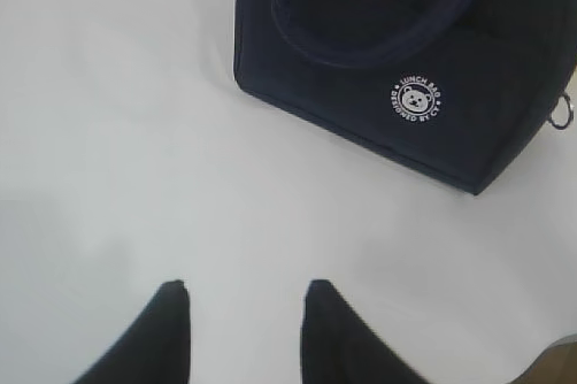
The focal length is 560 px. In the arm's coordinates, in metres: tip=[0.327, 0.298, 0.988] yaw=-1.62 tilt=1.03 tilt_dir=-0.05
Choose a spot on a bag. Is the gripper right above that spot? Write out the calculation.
Bag: pixel (422, 36)
Where the gripper would land: below the image
Gap right in the image: about 0.112 m
Gap up in the image: about 0.235 m
Image right, in the arm's axes = (cos(yaw), sin(yaw)) = (cos(-1.62), sin(-1.62)) = (-0.049, -0.999)
Image up, in the arm's axes = (-sin(yaw), cos(yaw)) = (0.999, -0.049)
Move = gap right * image right + gap up * image up = 0.112 * (-0.049, -0.999) + 0.235 * (0.999, -0.049) = (0.229, -0.123) m
Goal = tip + move = (0.327, 0.298) + (0.229, -0.123) = (0.556, 0.175) m
Length of the move = sqrt(0.229^2 + (-0.123)^2) = 0.260 m
Lined up (within 0.02 m)? 0.260 >= 0.02, so no
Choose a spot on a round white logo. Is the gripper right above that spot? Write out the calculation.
Round white logo: pixel (414, 96)
Where the gripper would land: below the image
Gap right in the image: about 0.122 m
Gap up in the image: about 0.240 m
Image right, in the arm's axes = (cos(yaw), sin(yaw)) = (cos(-1.62), sin(-1.62)) = (-0.049, -0.999)
Image up, in the arm's axes = (-sin(yaw), cos(yaw)) = (0.999, -0.049)
Move = gap right * image right + gap up * image up = 0.122 * (-0.049, -0.999) + 0.240 * (0.999, -0.049) = (0.234, -0.134) m
Goal = tip + move = (0.327, 0.298) + (0.234, -0.134) = (0.561, 0.164) m
Length of the move = sqrt(0.234^2 + (-0.134)^2) = 0.270 m
Lined up (within 0.02 m)? 0.270 >= 0.02, so no
